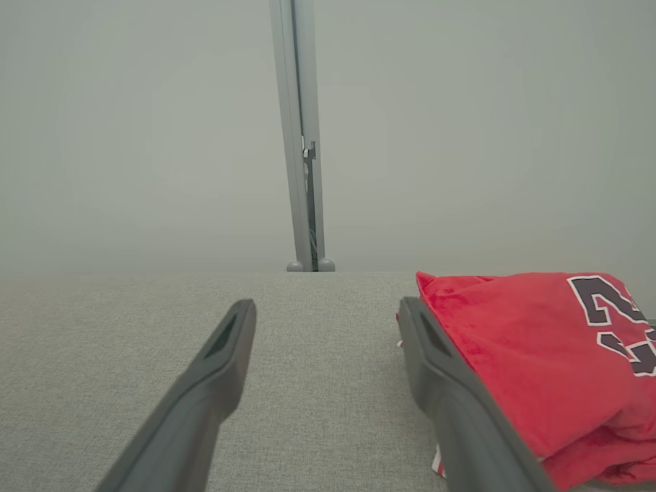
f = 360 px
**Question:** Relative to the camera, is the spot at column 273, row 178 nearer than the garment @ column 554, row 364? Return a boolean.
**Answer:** false

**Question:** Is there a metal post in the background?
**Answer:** Yes, a silver metal post stands at the back.

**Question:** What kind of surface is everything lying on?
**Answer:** A grey, fabric-like surface

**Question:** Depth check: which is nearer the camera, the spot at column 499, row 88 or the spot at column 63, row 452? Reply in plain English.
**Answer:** The spot at column 63, row 452 sits closer.

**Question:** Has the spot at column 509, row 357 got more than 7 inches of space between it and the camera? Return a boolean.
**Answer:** true

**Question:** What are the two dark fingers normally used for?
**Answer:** Gripping and picking up objects

